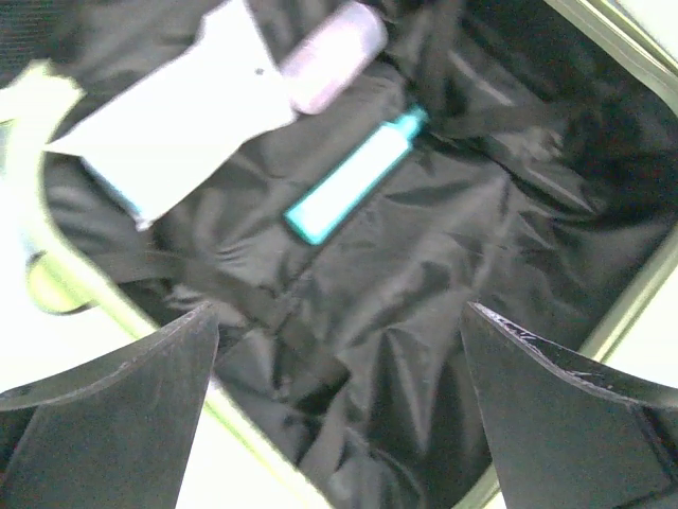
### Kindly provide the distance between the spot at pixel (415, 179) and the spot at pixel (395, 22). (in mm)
approx 160 mm

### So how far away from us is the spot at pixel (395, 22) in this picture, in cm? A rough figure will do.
Depth: 41 cm.

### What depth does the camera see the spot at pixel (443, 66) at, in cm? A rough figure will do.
Around 37 cm.

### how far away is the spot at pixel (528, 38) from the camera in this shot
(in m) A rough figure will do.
0.37 m from the camera.

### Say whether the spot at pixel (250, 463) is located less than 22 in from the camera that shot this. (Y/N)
Y

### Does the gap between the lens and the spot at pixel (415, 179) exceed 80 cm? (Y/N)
N

